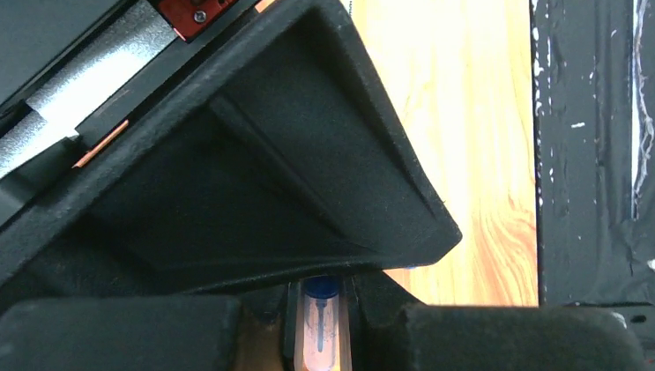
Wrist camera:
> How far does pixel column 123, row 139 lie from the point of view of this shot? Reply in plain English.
5.8 centimetres from the camera.
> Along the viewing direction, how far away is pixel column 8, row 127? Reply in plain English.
Around 6.0 centimetres.
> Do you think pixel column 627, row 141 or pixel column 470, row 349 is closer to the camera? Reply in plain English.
It looks like pixel column 470, row 349 is nearer.
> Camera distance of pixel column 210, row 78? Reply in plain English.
5.7 centimetres.
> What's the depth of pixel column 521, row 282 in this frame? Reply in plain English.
I'd estimate 29.6 centimetres.
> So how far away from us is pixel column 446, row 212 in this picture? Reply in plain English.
Its depth is about 9.7 centimetres.
